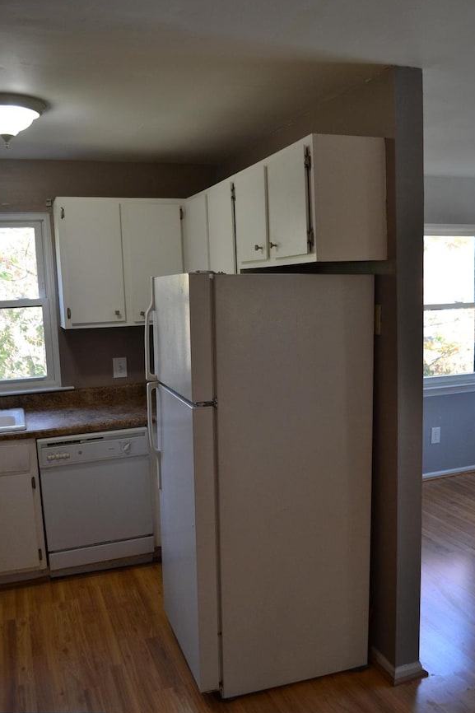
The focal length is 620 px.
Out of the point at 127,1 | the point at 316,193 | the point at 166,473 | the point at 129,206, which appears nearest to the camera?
the point at 127,1

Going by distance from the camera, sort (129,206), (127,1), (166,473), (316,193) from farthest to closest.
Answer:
(129,206), (166,473), (316,193), (127,1)

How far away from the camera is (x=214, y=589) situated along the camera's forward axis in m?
2.37

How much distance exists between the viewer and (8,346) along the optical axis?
3858 millimetres

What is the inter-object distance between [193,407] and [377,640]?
1298 millimetres

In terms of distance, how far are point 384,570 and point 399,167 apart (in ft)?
5.23

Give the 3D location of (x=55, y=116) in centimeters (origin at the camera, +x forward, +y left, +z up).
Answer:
(288, 83, 110)

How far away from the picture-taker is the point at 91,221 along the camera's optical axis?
3617 mm

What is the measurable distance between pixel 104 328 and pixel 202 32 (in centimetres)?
225

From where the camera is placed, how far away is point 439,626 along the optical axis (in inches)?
113

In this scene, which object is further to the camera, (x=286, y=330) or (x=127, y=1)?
(x=286, y=330)

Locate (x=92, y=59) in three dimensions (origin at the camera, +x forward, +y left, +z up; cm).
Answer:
(218, 50, 103)

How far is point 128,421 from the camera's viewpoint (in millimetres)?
3433

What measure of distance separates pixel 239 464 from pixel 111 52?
1514mm

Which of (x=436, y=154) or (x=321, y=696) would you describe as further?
(x=436, y=154)

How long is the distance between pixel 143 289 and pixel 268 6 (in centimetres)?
214

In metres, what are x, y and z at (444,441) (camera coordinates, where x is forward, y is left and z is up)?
(4.98, -1.66, -0.68)

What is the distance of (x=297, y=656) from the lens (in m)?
2.48

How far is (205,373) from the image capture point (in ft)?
7.42

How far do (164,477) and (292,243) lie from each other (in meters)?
1.19

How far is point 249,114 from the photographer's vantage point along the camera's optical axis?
294 centimetres

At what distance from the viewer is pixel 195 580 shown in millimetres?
2381
